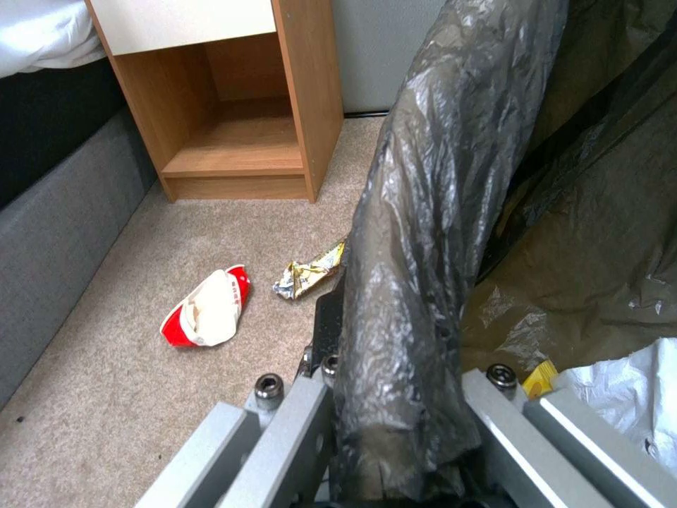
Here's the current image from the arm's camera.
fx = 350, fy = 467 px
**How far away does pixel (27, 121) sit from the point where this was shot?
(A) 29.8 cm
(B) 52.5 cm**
B

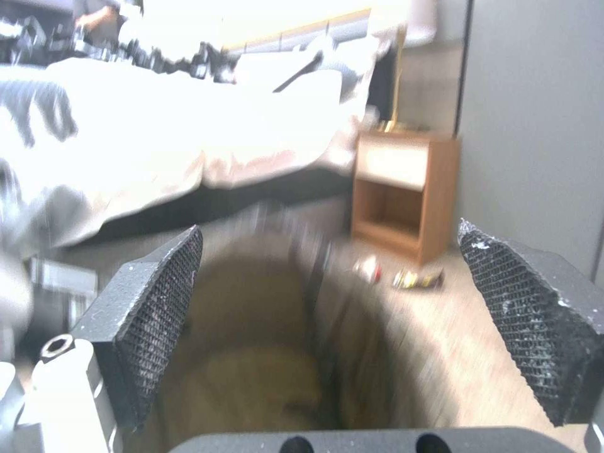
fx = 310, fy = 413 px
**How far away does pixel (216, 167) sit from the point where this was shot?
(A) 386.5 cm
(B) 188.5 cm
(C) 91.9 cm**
C

